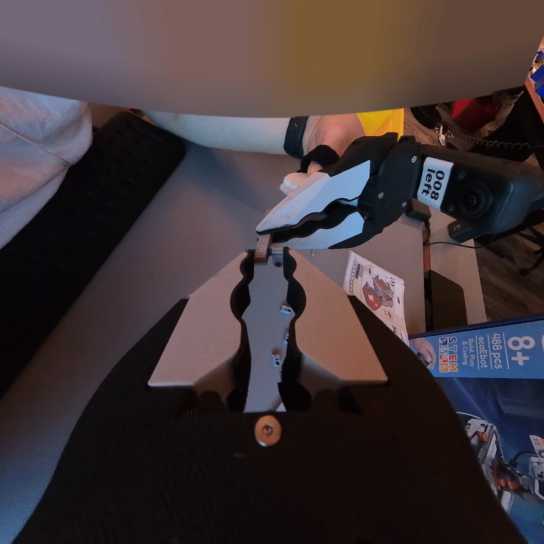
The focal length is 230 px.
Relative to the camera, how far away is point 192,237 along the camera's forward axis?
1.028 feet

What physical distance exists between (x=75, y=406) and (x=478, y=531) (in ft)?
0.946

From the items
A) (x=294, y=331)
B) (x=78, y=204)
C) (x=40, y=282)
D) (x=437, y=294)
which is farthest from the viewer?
(x=437, y=294)

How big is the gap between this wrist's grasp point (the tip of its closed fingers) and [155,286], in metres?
0.185

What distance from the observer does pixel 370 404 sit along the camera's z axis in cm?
5.9

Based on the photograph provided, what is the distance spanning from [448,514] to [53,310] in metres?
0.301

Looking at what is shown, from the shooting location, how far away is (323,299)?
0.094 m

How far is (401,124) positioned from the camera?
17.70 inches

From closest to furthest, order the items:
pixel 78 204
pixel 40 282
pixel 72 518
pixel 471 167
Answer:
pixel 72 518
pixel 471 167
pixel 40 282
pixel 78 204

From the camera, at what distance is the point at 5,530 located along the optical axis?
17.2cm

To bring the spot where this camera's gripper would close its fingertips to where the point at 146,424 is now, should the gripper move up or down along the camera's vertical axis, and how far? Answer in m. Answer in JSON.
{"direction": "down", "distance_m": 0.050}

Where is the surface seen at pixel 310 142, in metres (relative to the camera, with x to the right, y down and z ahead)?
(0.042, -0.140, 0.247)

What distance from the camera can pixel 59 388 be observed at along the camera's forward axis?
8.32 inches

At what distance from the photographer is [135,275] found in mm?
270

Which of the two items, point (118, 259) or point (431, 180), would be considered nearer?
point (431, 180)

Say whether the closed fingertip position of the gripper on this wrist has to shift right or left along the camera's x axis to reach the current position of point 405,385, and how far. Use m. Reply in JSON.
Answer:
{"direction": "right", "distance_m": 0.038}

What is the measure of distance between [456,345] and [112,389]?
373 mm

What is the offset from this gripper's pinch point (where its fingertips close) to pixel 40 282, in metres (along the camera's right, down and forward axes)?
(-0.220, 0.023, 0.065)

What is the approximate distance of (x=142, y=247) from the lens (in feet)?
0.930

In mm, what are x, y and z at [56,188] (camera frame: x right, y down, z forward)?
(-235, -91, 249)

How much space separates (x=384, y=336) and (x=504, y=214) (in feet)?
0.485

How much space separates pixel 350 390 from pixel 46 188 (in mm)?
331

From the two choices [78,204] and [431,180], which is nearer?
[431,180]

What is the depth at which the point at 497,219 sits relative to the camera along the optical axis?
0.152 m

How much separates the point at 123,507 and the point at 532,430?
1.044 ft

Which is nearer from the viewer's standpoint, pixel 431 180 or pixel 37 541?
pixel 37 541

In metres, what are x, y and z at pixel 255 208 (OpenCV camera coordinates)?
(-0.027, -0.103, 0.372)
